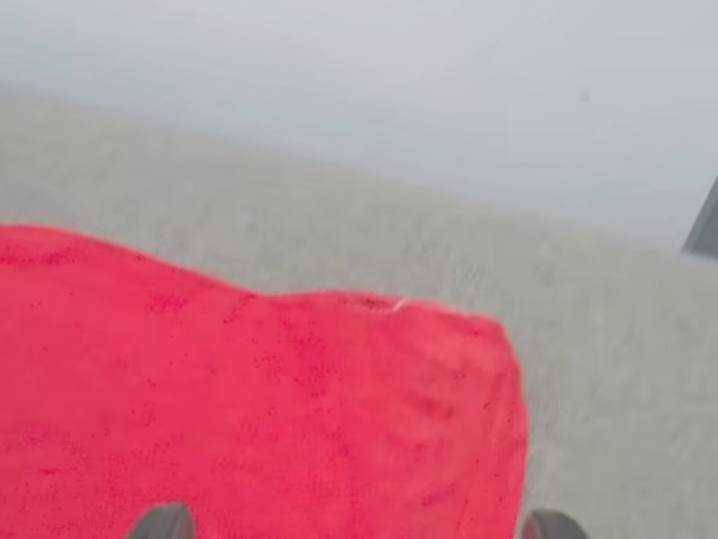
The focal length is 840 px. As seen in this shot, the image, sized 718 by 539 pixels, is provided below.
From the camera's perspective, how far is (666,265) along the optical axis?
0.382 metres

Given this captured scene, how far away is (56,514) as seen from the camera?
0.803ft

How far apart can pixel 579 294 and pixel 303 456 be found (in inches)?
5.96

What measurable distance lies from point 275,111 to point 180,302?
34.9 centimetres

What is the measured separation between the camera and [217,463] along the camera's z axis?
26.3 cm

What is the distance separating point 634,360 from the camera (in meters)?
0.327

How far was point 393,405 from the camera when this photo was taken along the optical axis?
0.286 metres

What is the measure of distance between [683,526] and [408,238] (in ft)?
0.546

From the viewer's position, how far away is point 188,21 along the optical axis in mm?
613

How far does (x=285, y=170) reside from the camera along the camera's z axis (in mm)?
407

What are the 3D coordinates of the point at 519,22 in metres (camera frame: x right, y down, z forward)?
(0.099, -0.150, 0.544)

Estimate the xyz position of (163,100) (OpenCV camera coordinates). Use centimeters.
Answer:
(-14.9, -12.7, 65.8)

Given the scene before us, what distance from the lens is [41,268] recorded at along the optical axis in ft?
1.061

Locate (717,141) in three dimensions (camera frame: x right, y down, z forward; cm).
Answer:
(22.9, -8.0, 55.3)

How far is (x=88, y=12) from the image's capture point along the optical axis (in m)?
0.629

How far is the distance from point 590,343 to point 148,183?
0.204m
